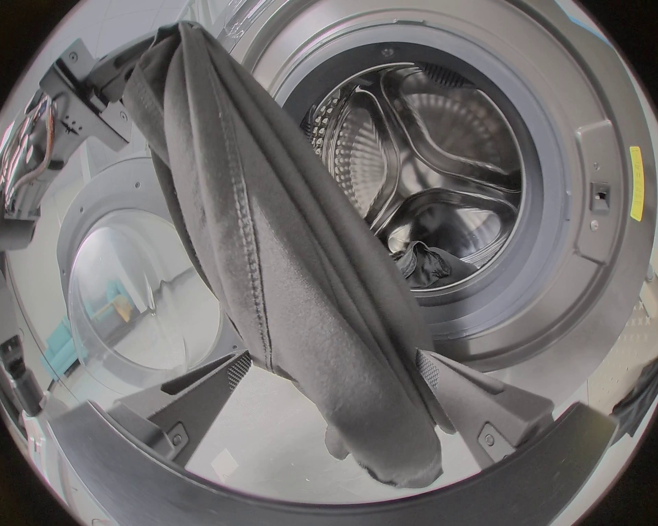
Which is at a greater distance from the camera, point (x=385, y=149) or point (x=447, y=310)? point (x=385, y=149)
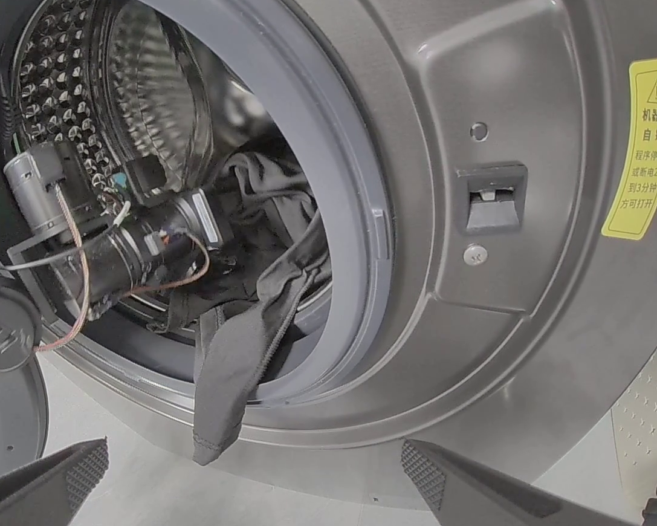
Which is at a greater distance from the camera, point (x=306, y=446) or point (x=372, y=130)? point (x=306, y=446)
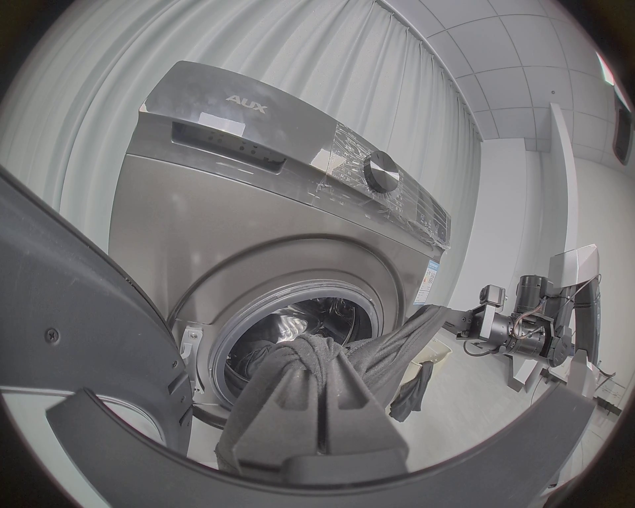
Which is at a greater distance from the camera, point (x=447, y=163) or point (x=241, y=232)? point (x=447, y=163)
